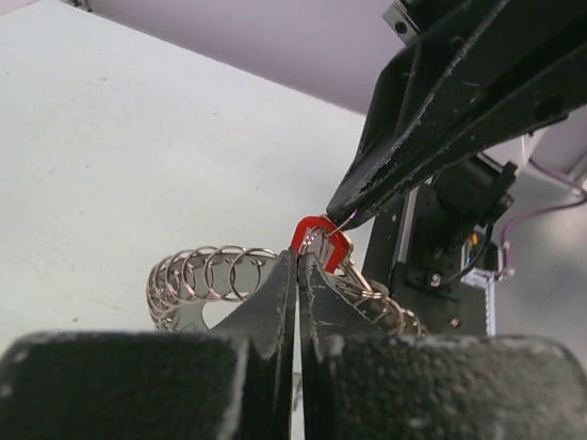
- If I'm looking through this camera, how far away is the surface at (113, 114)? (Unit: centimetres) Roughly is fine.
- 60 cm, roughly.
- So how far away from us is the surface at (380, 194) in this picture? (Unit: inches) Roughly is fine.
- It's roughly 6 in from the lens.
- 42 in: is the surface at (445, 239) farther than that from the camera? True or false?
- false
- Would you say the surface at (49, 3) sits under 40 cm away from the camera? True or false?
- false
